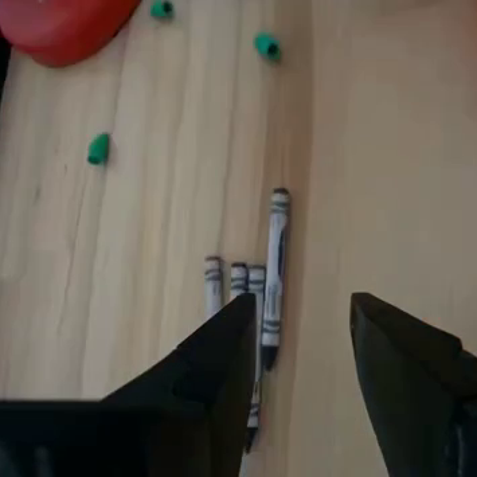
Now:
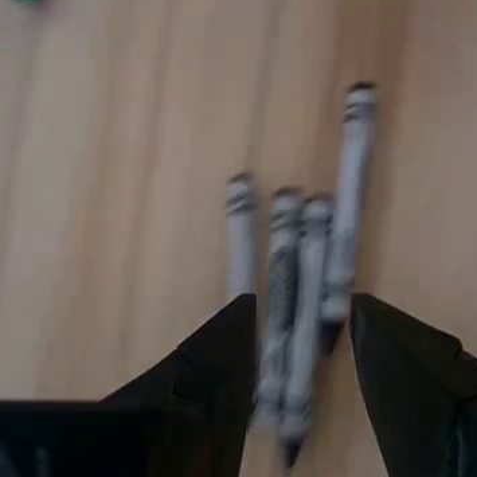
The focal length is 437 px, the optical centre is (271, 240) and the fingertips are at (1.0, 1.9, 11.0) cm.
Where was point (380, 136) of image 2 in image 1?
[293, 227]
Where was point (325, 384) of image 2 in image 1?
[269, 392]
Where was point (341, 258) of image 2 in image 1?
[271, 304]
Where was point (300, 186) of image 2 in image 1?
[246, 261]
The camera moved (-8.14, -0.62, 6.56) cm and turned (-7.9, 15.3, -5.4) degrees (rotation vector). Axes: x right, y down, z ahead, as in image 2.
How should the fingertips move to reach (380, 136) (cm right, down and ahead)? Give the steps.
In image 1: (293, 227)
Lens distortion: small
Corrected for the turn = (293, 227) rotated by (7.9, -15.3, 5.4) degrees = (178, 161)
Parallax in x = 178 - 380 = -202 px
Pixels from centre = 178 - 271 = -93 px
Depth = (focal length · move right - pixels from centre · move ahead) / parallax = (437 · (-8.14) - (-93) · 6.56) / (-202) = (-3557.18 - (-610.08)) / (-202) = -2947.1 / (-202) = 14.6 cm
Right of the camera = (x - centre x) · depth / focal length = (380 - 271) · 14.6 / 437 = 3.6 cm
Down from the camera = (y - centre y) · depth / focal length = (136 - 240) · 14.6 / 437 = -3.5 cm
Offset = (right, down, depth) - fingertips = (3.6, -3.5, 14.6) - (1.0, 1.9, 11.0) = (2.6, -5.4, 3.6) cm
Between the fingers? no
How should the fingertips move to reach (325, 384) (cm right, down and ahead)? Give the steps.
In image 1: (269, 392)
Lens distortion: small
Corrected for the turn = (269, 392) rotated by (7.9, -15.3, 5.4) degrees = (140, 325)
Parallax in x = 140 - 325 = -185 px
Pixels from centre = 140 - 271 = -131 px
Depth = (focal length · move right - pixels from centre · move ahead) / parallax = (437 · (-8.14) - (-131) · 6.56) / (-185) = (-3557.18 - (-859.36)) / (-185) = -2697.82 / (-185) = 14.6 cm
Right of the camera = (x - centre x) · depth / focal length = (325 - 271) · 14.6 / 437 = 1.8 cm
Down from the camera = (y - centre y) · depth / focal length = (384 - 240) · 14.6 / 437 = 4.8 cm
Offset = (right, down, depth) - fingertips = (1.8, 4.8, 14.6) - (1.0, 1.9, 11.0) = (0.8, 2.9, 3.6) cm
Between the fingers? no
